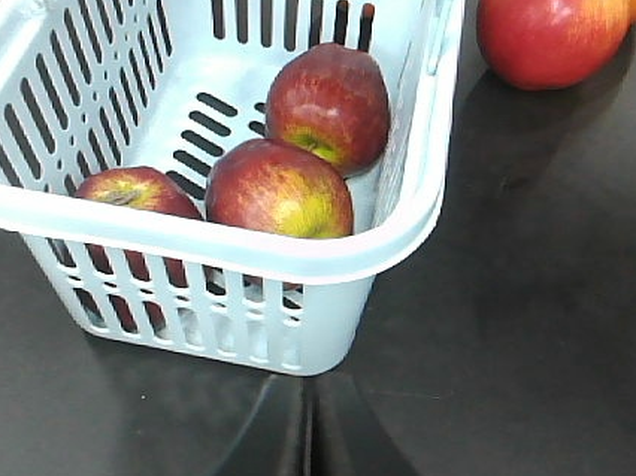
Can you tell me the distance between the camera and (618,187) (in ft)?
1.600

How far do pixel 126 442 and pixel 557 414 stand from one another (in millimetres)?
221

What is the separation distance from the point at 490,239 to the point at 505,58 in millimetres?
134

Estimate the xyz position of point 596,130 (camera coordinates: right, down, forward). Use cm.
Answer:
(19.3, -7.4, 51.8)

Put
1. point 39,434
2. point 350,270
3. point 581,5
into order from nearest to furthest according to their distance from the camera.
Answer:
point 350,270
point 39,434
point 581,5

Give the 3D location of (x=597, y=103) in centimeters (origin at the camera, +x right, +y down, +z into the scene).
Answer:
(19.9, -9.5, 53.2)

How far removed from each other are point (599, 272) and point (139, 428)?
0.279 meters

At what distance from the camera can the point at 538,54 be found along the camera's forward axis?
1.576ft

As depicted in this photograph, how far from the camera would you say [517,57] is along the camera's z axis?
1.620ft

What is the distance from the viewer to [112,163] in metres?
0.417

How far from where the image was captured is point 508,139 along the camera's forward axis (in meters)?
0.505

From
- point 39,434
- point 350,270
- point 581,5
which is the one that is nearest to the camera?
point 350,270

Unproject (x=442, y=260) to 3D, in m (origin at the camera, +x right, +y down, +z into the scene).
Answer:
(0.075, 0.014, 0.441)

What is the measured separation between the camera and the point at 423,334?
1.343 ft

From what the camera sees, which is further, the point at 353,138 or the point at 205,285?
the point at 353,138

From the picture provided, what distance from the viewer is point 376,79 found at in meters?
0.455

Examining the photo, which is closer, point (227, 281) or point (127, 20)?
point (227, 281)

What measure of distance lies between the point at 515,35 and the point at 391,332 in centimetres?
21.7

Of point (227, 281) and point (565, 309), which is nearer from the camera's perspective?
point (227, 281)

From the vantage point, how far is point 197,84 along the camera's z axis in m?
0.502

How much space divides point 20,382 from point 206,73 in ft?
0.783

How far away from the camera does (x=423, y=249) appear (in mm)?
446

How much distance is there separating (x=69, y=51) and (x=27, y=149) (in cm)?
5.2
